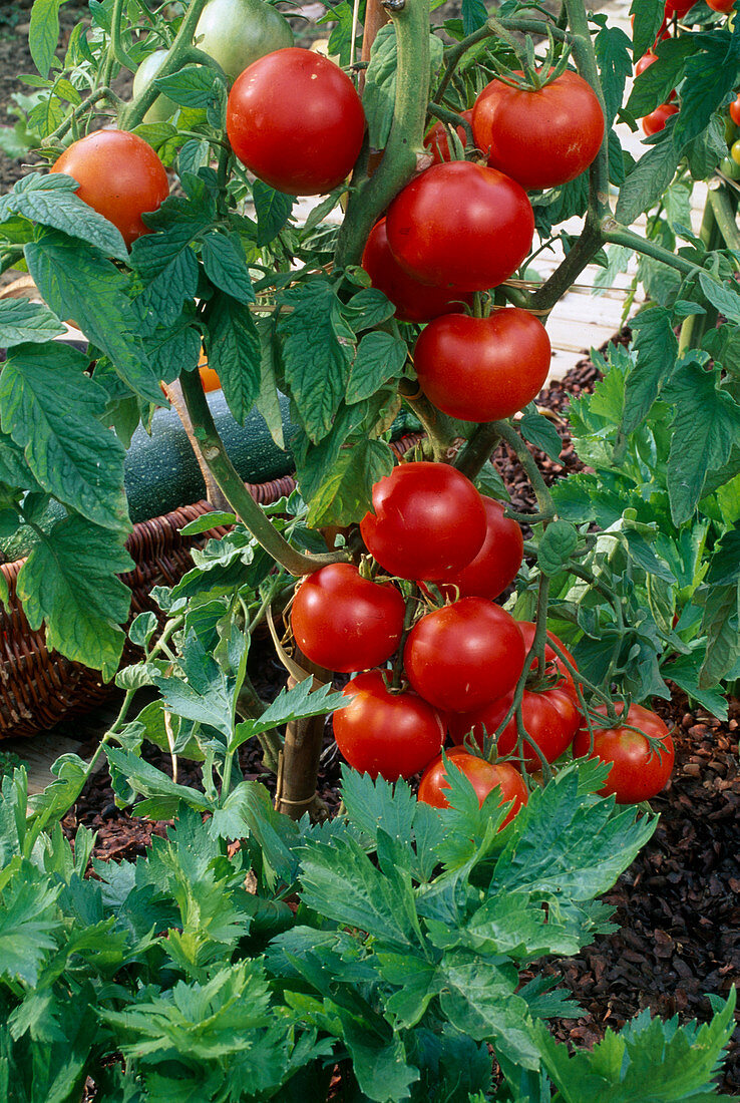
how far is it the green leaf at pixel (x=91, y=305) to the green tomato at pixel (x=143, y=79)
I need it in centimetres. 19.4
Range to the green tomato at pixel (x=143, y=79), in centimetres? 80.9
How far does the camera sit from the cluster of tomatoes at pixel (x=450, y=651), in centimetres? 87.2
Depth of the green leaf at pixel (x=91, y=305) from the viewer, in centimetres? 67.8
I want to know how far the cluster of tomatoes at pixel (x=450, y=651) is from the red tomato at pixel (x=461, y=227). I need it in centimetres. 25.6
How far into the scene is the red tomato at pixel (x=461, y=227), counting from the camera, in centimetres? 74.0
